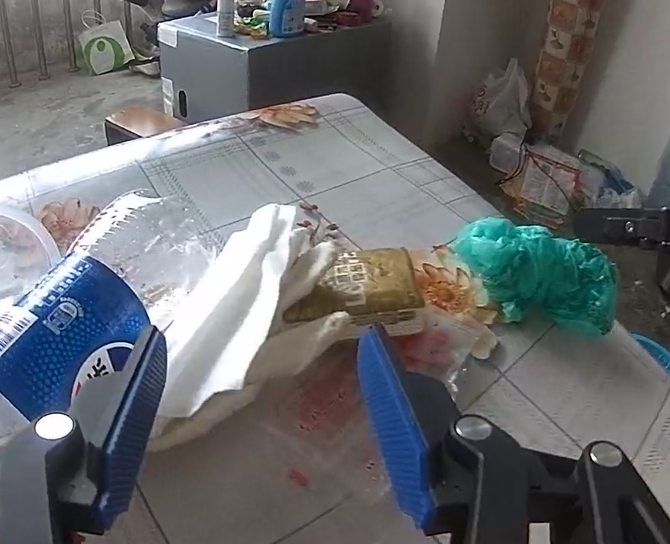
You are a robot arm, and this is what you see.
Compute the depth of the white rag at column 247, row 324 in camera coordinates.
19.1 cm

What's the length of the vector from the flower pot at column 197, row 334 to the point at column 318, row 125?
not in this picture

